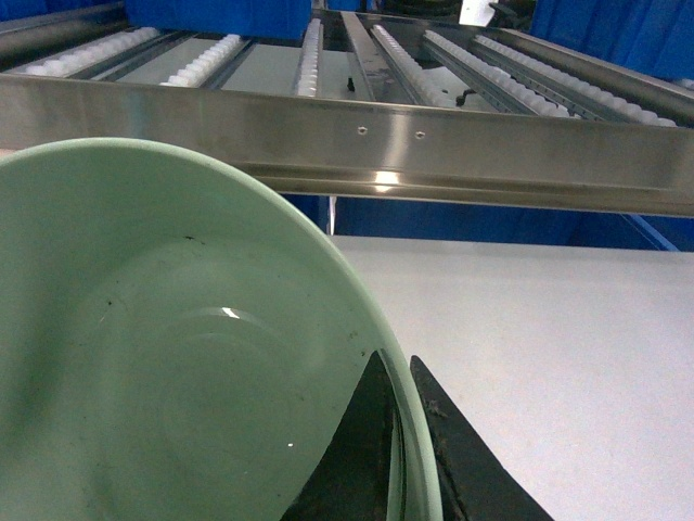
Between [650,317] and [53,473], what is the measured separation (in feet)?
1.961

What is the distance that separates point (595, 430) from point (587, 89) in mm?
636

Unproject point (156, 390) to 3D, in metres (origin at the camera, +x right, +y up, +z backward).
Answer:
(-0.054, -0.033, -0.116)

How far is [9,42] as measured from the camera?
23.09 inches

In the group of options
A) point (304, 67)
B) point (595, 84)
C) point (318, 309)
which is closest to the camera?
point (318, 309)

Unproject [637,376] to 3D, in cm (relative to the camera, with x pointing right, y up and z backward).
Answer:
(29.3, -11.3, -45.6)

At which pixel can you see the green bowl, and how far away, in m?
(163, 359), 0.116 m

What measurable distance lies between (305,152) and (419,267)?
20.0cm

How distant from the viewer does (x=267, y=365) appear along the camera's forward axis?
112 mm

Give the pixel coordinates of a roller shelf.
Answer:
[325,54]

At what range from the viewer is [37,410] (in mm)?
109

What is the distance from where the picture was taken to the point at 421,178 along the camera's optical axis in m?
0.474

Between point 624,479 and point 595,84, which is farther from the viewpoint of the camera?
point 595,84

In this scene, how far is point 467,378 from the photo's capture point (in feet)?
1.409

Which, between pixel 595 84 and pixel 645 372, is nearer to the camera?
pixel 645 372

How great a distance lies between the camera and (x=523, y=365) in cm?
45.0

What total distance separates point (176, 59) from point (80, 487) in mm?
832

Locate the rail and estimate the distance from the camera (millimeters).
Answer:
(434, 153), 457 millimeters

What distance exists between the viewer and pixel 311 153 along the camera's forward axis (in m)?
0.445

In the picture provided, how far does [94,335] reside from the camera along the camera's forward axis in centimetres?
11.6
